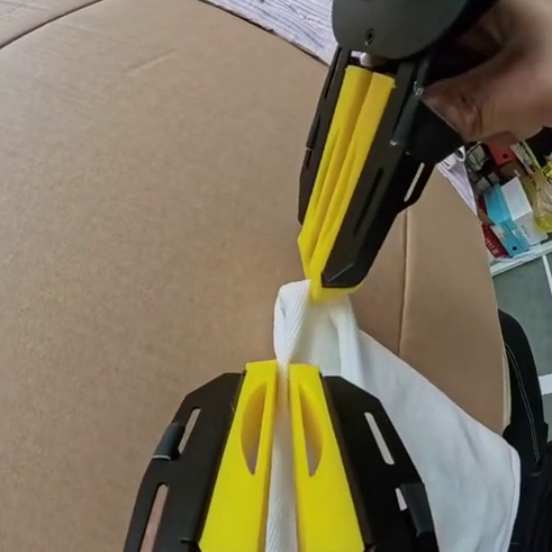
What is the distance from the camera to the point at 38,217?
21.4 cm

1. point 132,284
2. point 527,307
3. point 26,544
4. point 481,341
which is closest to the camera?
point 26,544

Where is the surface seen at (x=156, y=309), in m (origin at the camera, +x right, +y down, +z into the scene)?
(-0.090, 0.023, 0.230)

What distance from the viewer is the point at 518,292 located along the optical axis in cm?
245.8

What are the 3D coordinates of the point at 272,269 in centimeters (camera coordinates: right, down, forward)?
(-0.3, -0.7, 30.5)

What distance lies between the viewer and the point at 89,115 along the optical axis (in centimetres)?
28.2

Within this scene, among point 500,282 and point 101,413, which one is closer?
point 101,413

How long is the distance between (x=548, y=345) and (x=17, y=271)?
2.990 meters

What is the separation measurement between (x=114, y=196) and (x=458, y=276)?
55.5 centimetres

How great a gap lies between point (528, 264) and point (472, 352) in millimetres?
2860

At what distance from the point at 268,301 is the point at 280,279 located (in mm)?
30

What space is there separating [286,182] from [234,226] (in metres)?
0.107

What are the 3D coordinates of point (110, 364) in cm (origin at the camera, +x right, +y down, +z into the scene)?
(-11.5, 5.6, 19.4)

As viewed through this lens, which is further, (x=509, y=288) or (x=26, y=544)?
(x=509, y=288)

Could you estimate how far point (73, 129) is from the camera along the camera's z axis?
26.6 cm

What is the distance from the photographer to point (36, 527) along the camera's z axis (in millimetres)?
117

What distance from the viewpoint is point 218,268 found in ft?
0.900

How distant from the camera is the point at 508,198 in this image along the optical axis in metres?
2.455

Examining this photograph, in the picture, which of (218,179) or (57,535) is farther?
(218,179)

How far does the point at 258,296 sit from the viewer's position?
0.282m

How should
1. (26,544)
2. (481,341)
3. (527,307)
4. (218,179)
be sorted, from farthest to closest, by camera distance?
(527,307) → (481,341) → (218,179) → (26,544)

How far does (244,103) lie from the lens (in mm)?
412

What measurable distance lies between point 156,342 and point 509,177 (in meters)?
3.506
